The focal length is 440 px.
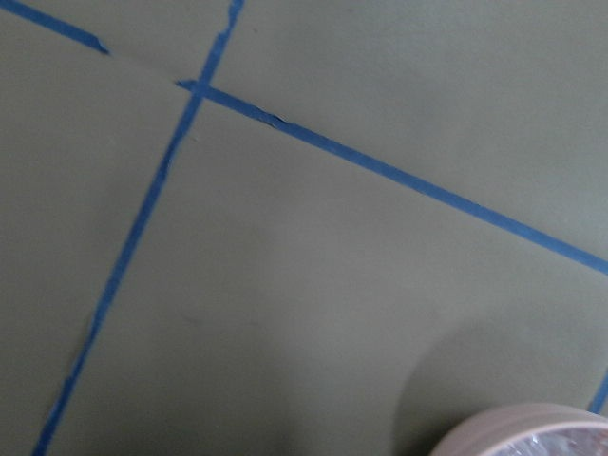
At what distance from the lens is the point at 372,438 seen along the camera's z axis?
36.0 cm

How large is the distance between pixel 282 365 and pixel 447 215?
0.18 m

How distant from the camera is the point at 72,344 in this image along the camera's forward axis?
1.144 ft

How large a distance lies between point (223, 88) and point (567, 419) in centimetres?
32.5

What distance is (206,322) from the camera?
13.80 inches

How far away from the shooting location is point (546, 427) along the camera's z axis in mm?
262

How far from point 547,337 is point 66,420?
0.40 m

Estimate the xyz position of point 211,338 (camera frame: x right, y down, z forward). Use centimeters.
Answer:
(-7.5, 9.0, 35.1)

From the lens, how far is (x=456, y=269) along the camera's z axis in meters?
0.35

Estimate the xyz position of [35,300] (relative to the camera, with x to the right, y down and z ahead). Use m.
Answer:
(-0.213, 0.058, 0.346)

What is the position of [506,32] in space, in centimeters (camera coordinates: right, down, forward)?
(15.8, -15.2, 34.3)

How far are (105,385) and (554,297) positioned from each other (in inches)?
14.51

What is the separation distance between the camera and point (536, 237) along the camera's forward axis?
353mm

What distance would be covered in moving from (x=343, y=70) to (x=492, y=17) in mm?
124

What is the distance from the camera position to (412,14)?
340 mm

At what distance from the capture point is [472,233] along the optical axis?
0.35m

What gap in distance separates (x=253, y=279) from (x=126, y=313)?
10.3cm

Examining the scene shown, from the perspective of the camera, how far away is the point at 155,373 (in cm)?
35.2
